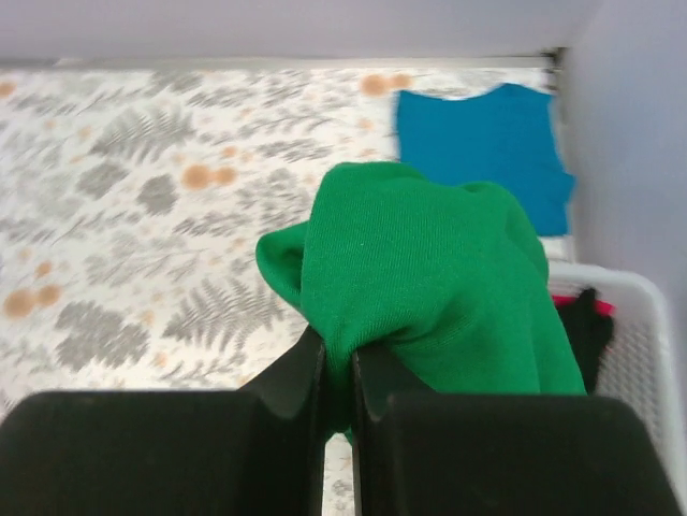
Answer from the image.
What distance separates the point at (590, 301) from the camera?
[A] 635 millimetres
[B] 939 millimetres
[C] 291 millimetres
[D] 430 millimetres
[D]
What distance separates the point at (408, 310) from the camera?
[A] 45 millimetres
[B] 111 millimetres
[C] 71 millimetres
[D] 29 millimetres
[B]
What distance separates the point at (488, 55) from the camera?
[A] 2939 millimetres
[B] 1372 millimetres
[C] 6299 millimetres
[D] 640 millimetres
[D]
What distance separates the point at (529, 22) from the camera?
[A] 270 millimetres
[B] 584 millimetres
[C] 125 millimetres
[B]
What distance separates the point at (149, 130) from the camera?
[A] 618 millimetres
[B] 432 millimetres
[A]
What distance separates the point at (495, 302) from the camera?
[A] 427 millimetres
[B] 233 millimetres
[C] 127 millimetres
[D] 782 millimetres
[C]
